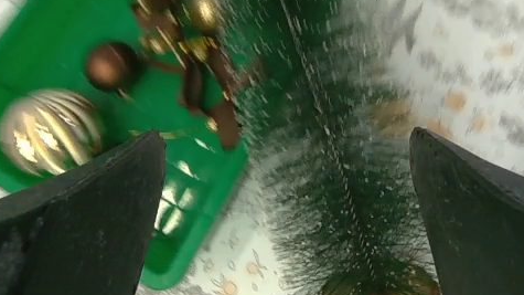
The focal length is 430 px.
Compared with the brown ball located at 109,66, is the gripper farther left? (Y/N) N
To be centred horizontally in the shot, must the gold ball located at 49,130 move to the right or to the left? right
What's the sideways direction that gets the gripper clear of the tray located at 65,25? right
